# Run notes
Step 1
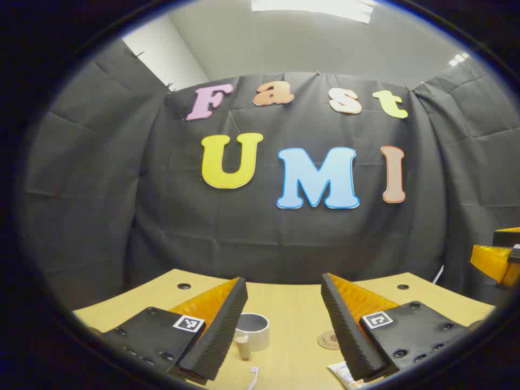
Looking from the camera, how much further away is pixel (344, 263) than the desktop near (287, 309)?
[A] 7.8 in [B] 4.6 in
[A]
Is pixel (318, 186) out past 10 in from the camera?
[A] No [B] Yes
[B]
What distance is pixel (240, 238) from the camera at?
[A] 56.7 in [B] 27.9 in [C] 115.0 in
[B]
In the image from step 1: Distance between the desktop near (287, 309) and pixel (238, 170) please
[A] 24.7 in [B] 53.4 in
[A]
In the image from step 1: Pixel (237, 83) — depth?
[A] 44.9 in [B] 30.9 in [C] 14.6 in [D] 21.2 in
[B]
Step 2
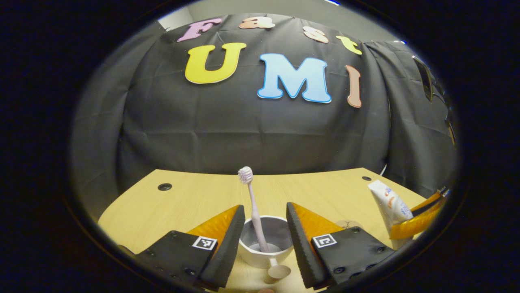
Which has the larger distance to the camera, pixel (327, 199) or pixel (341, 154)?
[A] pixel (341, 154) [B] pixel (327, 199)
[A]
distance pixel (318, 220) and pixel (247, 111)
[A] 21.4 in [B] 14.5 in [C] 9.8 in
[A]
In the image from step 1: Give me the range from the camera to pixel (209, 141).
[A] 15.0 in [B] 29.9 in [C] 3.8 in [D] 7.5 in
[B]
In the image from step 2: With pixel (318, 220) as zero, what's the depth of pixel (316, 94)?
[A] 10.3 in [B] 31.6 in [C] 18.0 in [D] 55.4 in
[C]
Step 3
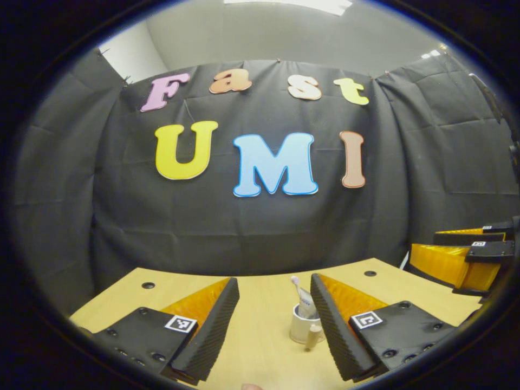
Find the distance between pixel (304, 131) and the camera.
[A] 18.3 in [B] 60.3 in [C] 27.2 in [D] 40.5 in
[C]
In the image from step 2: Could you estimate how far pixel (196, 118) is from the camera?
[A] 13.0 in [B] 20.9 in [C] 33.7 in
[B]
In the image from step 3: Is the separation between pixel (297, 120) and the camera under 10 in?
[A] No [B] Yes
[A]
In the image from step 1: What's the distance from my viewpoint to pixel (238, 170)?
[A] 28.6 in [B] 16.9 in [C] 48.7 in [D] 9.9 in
[A]
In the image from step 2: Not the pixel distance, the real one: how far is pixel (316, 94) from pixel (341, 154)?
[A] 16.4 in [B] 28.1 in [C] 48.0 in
[A]
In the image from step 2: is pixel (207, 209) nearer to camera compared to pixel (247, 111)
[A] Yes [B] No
[A]
